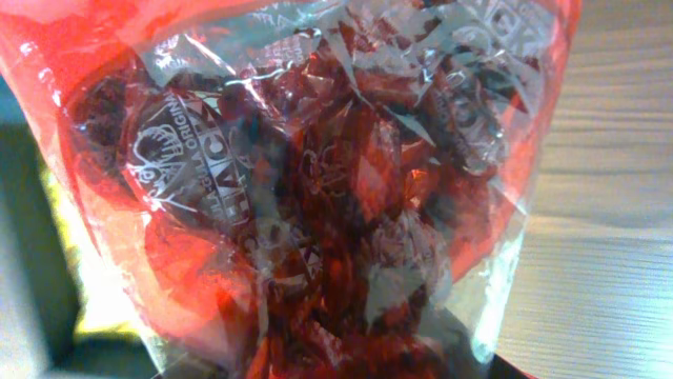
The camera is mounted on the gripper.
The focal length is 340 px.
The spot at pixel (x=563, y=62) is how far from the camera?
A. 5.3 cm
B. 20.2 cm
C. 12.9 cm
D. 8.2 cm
B
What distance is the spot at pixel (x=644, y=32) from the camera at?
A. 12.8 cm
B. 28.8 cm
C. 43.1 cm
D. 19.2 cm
D
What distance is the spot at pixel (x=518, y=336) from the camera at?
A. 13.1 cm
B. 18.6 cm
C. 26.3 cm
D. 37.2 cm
C
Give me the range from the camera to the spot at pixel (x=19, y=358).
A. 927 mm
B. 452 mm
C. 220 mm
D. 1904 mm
C
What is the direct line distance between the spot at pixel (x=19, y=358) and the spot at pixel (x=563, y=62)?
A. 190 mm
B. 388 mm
B
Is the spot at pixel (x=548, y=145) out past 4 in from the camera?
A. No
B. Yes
B
